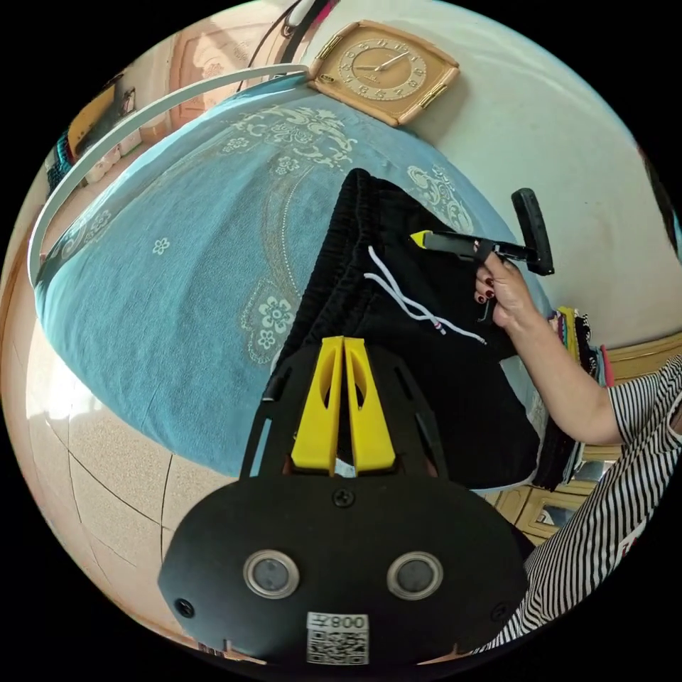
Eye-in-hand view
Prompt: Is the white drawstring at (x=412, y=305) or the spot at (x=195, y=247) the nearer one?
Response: the spot at (x=195, y=247)

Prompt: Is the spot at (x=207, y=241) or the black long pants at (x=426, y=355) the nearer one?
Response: the spot at (x=207, y=241)

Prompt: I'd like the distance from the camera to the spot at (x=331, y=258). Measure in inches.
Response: 12.8 in

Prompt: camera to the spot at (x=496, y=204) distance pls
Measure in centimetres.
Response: 72.1 cm

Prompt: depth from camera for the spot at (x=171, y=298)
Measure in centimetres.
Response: 22.3 cm

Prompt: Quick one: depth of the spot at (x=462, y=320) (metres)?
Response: 0.428 m

